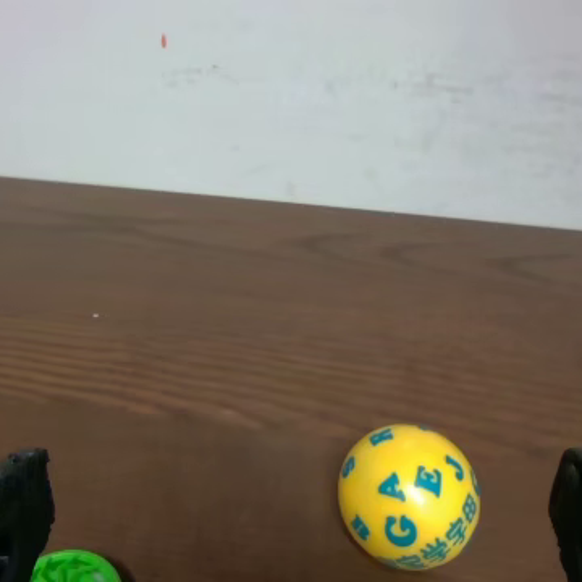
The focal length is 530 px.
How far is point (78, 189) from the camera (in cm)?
60.4
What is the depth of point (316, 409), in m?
0.34
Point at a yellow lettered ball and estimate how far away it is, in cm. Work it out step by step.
Pixel: (408, 484)
Edges: (338, 497), (479, 497)
Size in pixels = 479 - 338 = 141 px
True size ≈ 6.2 cm
Depth = focal length * true size / size in pixels = 530 * 6.2 / 141 = 23.3 cm
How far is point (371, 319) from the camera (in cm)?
42.6
